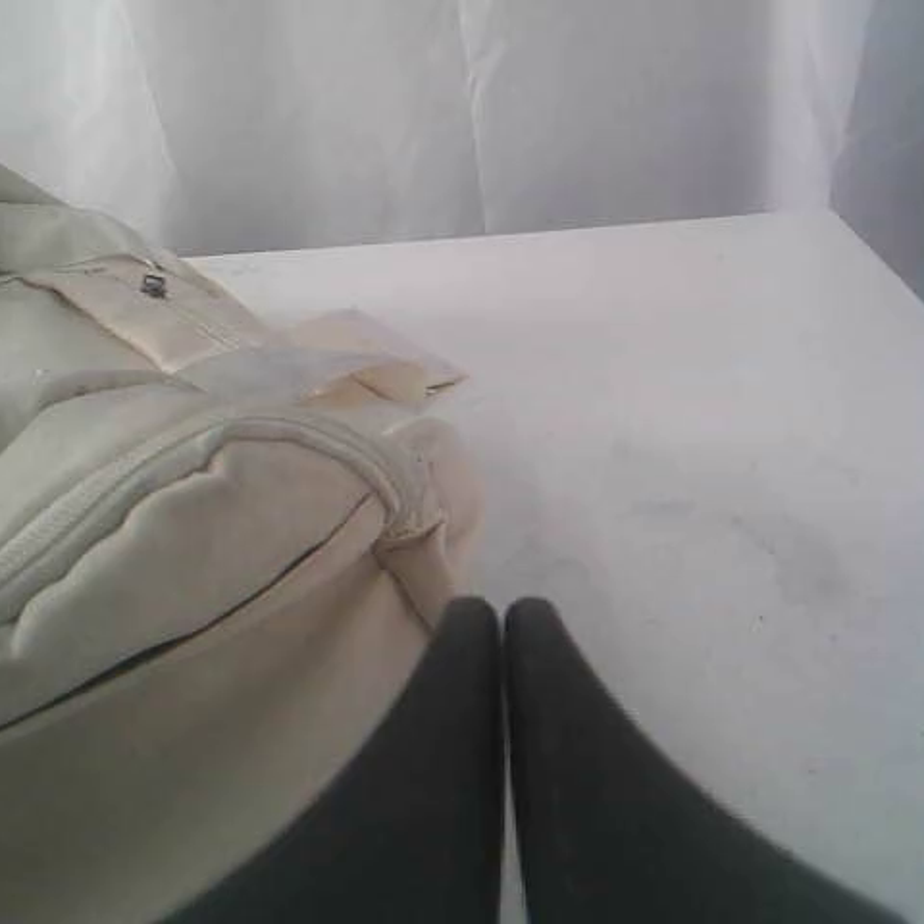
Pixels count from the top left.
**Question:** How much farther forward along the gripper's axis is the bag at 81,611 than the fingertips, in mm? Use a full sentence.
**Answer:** Ignoring sideways offset, the bag at 81,611 is ahead of the fingertips along the tool axis by 75 mm.

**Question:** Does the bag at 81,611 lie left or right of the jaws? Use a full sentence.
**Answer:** Compared with the jaws, the bag at 81,611 is off to the left.

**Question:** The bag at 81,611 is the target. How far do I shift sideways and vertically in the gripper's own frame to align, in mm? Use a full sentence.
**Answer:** To center the bag at 81,611 on the tool axis, the gripper moves 85 mm left and 33 mm down.

